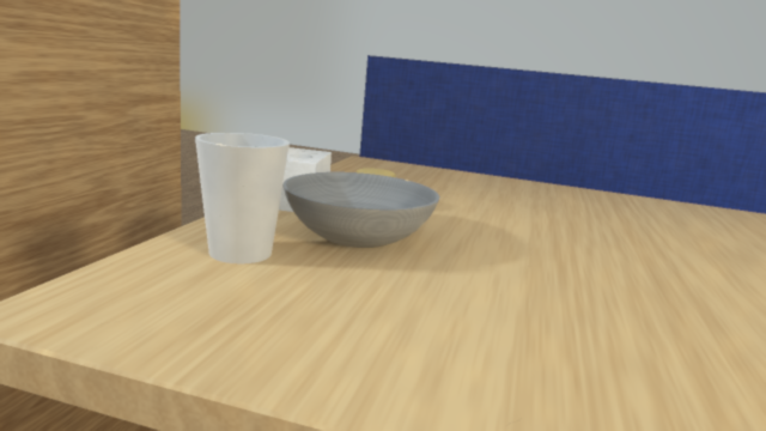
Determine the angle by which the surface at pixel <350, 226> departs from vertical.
31 degrees
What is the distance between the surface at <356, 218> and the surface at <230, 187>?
10.4 centimeters
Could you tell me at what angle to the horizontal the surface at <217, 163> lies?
83 degrees
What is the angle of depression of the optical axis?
16 degrees
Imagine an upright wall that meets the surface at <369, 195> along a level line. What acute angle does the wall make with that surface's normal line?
57 degrees
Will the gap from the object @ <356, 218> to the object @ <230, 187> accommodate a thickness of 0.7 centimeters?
Yes
